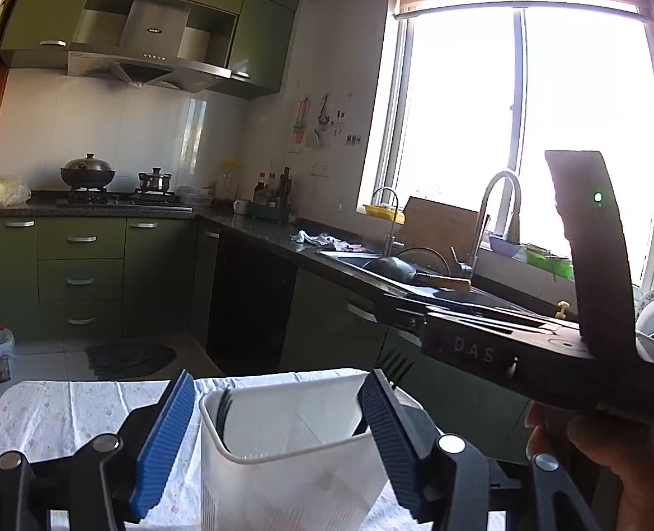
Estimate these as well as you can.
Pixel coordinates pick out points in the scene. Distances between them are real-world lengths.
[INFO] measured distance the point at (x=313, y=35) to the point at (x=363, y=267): 1.67 metres
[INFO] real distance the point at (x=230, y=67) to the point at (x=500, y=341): 2.17 metres
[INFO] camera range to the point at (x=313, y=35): 1.88 metres
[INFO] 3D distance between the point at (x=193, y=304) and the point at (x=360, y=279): 1.26 metres
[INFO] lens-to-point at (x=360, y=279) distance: 0.93 metres
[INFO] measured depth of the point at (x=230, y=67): 1.79 metres
